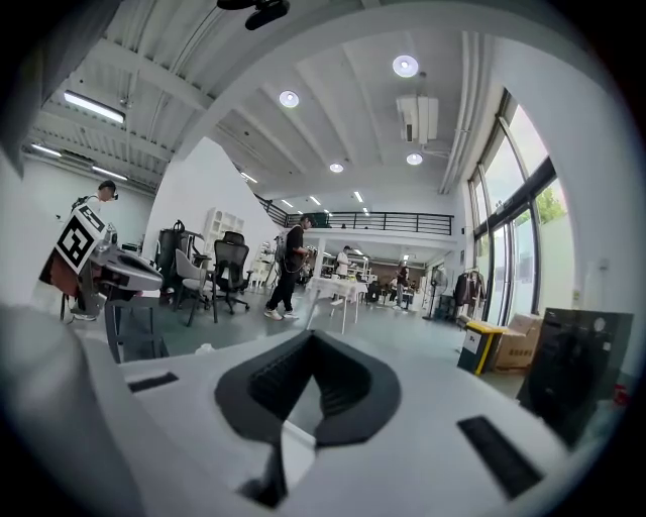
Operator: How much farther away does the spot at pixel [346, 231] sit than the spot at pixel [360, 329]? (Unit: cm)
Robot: roughly 366 centimetres
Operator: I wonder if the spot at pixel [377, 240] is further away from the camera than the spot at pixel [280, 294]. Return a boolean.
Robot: true
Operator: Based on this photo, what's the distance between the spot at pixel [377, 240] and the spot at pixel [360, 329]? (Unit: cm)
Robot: roughly 388 centimetres
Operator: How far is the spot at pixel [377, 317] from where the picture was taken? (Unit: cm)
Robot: roughly 317 centimetres
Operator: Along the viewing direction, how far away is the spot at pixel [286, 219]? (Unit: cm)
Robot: roughly 742 centimetres
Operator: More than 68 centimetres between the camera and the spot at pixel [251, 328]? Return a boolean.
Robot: true
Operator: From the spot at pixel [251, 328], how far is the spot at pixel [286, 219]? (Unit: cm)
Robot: roughly 641 centimetres
